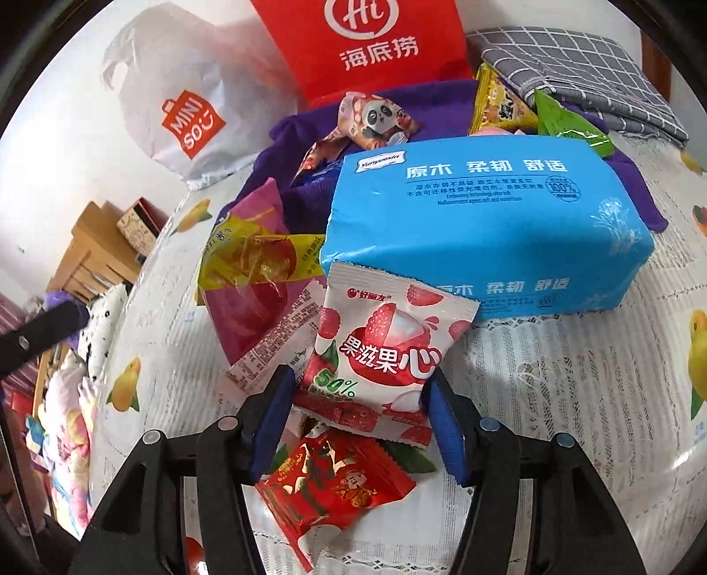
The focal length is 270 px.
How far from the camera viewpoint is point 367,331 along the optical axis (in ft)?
0.351

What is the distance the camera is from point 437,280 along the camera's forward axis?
0.356 feet

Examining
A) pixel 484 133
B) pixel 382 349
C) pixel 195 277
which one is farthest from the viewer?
pixel 195 277

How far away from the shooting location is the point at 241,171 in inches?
13.46

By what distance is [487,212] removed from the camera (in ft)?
0.299

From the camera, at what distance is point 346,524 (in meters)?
0.087

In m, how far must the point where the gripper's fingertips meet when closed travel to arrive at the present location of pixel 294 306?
0.049

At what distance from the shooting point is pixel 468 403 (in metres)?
0.087

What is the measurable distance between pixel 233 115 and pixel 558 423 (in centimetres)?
43.5

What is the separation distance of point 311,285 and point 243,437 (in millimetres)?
89

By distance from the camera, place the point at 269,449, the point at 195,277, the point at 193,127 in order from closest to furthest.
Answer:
1. the point at 269,449
2. the point at 195,277
3. the point at 193,127

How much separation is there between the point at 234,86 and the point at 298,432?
380mm

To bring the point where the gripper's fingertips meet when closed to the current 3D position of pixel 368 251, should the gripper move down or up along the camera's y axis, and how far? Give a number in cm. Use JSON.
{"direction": "up", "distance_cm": 5.5}

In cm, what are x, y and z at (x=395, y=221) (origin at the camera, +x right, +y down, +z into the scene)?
(1.4, -3.1, 10.4)

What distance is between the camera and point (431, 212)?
0.100 m

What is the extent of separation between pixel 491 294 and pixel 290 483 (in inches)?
4.65

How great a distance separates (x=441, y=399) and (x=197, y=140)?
42.4 cm

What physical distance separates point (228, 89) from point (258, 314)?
0.311m

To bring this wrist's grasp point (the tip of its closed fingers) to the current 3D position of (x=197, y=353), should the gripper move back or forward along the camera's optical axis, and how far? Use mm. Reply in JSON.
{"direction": "forward", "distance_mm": 55}

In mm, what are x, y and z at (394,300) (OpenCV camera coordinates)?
(14, 0, 107)

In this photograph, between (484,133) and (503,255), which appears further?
(484,133)

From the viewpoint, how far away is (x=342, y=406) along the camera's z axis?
10.3 cm

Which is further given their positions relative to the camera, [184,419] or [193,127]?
[193,127]

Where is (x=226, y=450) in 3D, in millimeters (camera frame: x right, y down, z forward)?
(-37, 42, 62)

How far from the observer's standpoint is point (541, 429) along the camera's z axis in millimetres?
93

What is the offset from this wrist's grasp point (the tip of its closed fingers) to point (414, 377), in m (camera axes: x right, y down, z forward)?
(0.020, -0.007, -0.028)

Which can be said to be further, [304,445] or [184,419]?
[184,419]
